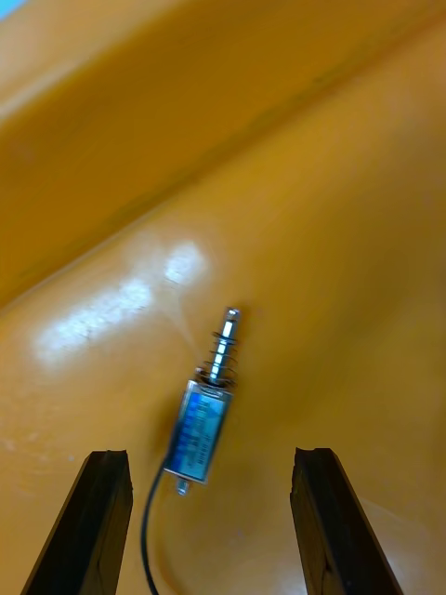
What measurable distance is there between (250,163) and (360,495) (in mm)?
116

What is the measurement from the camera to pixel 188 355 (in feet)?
0.405

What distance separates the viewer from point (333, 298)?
11.8 centimetres

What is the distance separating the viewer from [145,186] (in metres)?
0.119

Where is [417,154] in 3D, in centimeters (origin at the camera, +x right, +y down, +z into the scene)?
(6.4, -4.2, 11.4)

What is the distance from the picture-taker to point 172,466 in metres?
0.110

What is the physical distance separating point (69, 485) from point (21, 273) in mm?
77

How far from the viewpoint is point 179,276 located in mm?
123

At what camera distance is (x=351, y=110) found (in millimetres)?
116

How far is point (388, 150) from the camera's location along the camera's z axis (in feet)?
0.377

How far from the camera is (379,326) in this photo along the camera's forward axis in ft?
0.385

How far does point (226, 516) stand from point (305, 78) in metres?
0.146

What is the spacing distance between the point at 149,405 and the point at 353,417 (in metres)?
0.068

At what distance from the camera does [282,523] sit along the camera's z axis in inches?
4.82

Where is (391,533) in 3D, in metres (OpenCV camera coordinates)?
(0.058, 0.081, 0.119)

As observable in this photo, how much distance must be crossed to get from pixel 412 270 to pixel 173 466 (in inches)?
3.80

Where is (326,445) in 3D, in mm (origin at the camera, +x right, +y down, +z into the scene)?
(37, 52, 120)

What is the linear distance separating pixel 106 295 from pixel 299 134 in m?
0.084
